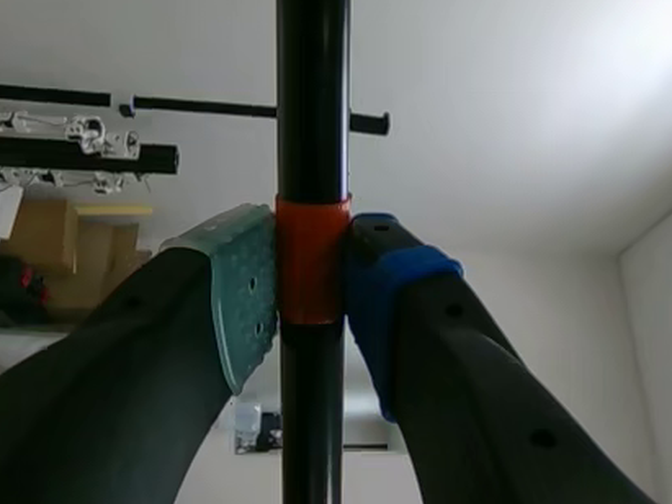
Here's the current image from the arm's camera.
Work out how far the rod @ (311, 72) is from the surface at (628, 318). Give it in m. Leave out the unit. 2.73
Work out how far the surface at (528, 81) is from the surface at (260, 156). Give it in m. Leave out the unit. 0.87
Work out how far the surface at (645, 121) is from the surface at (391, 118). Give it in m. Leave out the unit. 0.75
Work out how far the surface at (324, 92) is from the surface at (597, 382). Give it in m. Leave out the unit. 2.61
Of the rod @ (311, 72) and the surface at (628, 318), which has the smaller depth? rod @ (311, 72)
